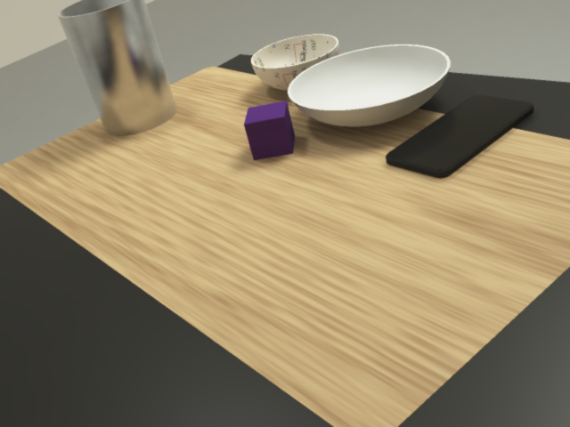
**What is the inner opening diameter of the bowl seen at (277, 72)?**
10.4 cm

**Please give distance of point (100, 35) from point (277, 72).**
20.3 cm

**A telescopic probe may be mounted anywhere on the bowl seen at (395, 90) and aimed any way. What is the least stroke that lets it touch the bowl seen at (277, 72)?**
0.5 cm

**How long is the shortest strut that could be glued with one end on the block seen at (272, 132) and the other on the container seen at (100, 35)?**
16.5 cm

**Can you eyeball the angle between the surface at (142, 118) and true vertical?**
2°

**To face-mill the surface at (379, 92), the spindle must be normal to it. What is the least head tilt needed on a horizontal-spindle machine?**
88°

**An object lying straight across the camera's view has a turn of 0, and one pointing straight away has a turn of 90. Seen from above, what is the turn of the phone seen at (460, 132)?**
42°

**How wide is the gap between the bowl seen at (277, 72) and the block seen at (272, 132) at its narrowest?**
9.7 cm

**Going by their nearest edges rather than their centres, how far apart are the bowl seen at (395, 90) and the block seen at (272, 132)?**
0.5 cm

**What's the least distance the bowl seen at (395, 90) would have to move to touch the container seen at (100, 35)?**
17.5 cm

